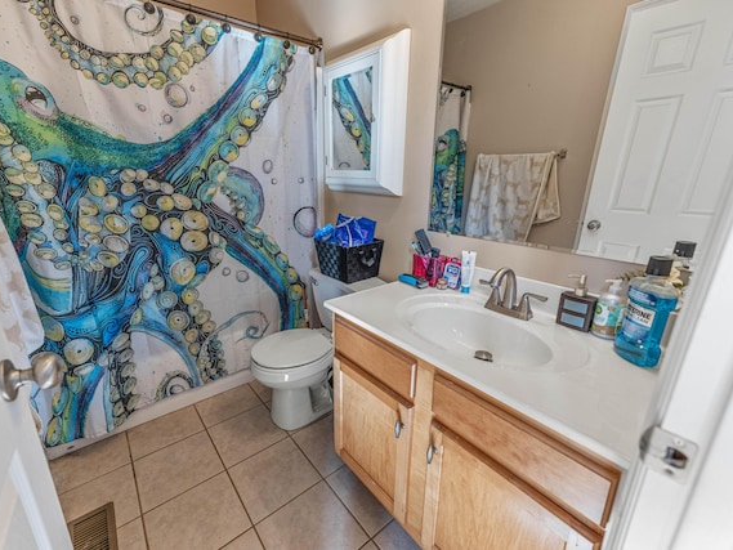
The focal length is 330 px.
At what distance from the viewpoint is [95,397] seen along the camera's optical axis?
1.50 metres

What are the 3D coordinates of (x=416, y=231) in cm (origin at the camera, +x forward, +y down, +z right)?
(143, -19, 21)

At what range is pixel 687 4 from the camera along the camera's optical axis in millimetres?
787

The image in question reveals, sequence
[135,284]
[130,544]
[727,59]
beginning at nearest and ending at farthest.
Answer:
[727,59]
[130,544]
[135,284]

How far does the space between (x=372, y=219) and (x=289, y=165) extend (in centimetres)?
57

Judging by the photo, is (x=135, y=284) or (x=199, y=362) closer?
(x=135, y=284)

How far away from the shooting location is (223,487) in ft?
4.52

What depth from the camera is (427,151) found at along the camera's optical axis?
134 cm

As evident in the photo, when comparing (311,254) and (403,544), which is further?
(311,254)

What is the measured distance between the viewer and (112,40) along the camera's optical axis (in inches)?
51.1

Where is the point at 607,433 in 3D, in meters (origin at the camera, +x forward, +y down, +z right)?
(0.60, 0.28, 0.43)

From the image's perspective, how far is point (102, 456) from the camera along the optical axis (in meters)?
1.51

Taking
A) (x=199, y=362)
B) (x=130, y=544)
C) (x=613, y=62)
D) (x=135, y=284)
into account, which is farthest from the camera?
(x=199, y=362)

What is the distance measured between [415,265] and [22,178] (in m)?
1.50

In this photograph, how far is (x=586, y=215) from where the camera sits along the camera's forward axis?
99 centimetres

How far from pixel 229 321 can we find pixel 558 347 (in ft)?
5.22

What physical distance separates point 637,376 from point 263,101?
5.95ft

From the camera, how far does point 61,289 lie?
133 cm

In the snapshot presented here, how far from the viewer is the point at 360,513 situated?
1285mm

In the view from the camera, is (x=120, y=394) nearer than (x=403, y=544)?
No

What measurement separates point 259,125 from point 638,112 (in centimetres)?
151

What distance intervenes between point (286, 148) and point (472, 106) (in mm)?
1011

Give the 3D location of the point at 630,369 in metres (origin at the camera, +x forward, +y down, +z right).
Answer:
(0.80, 0.22, 0.62)
